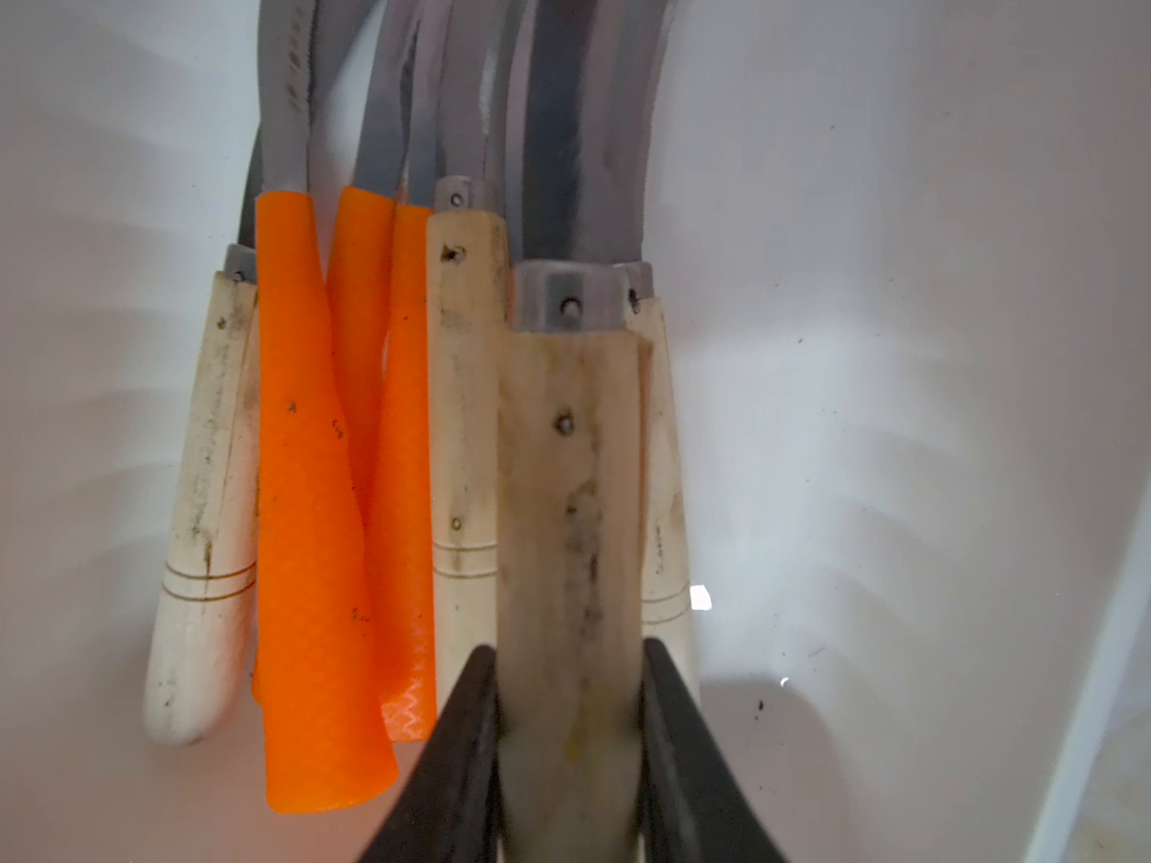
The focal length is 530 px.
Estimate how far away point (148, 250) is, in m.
0.149
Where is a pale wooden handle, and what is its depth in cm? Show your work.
Position in the image: (194, 678)
Edge pixels: (185, 744), (249, 284)
Size in pixels = sqrt((249 - 185)^2 + (744 - 284)^2) = 464 px
True size ≈ 12.6 cm
Distance = focal length * true size / size in pixels = 530 * 12.6 / 464 = 14.4 cm
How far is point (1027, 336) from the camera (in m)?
0.120
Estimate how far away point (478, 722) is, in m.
0.067
